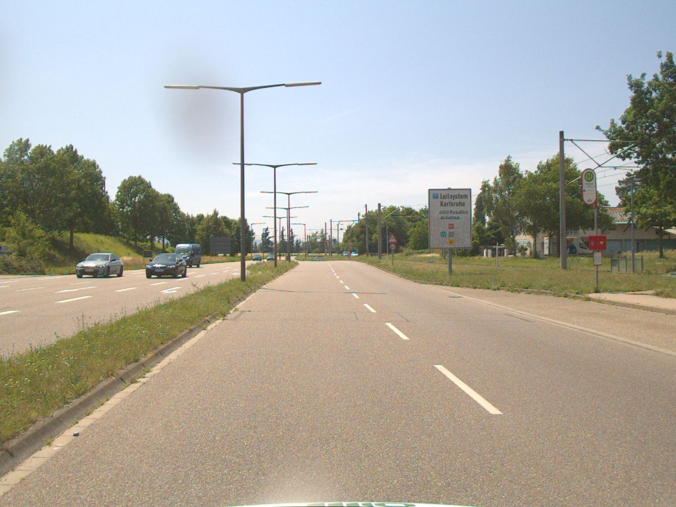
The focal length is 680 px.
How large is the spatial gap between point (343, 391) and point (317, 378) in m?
0.90

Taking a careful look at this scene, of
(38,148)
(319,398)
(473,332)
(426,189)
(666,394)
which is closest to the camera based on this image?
(319,398)

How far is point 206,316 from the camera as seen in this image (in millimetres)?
15241

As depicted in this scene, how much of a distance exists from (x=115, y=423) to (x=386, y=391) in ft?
9.77

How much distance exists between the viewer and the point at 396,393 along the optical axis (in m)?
7.57

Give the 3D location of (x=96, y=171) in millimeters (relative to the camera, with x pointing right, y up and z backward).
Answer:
(-27233, 8768, -76313)

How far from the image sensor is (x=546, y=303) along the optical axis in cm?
2155

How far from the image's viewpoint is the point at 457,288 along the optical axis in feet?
101

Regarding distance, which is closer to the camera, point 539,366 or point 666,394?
point 666,394

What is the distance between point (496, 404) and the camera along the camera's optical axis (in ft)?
23.3

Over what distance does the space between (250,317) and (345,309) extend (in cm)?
349

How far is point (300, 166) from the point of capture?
59.6 m

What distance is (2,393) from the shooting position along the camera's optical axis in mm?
6148

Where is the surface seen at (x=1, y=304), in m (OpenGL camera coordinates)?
(-9.81, -1.41, -19.68)

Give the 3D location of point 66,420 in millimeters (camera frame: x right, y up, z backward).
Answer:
(-2431, -1427, -6078)

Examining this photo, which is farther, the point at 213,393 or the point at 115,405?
the point at 213,393

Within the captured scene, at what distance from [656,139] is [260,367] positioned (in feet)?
144

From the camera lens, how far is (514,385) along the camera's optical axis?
8238mm

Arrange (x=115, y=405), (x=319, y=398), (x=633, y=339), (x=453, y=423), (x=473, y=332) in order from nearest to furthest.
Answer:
(x=453, y=423)
(x=115, y=405)
(x=319, y=398)
(x=633, y=339)
(x=473, y=332)

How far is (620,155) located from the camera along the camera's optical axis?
47.0 m

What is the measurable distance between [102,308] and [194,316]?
216 inches

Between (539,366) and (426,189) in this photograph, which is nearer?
(539,366)

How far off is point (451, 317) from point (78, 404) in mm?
12045
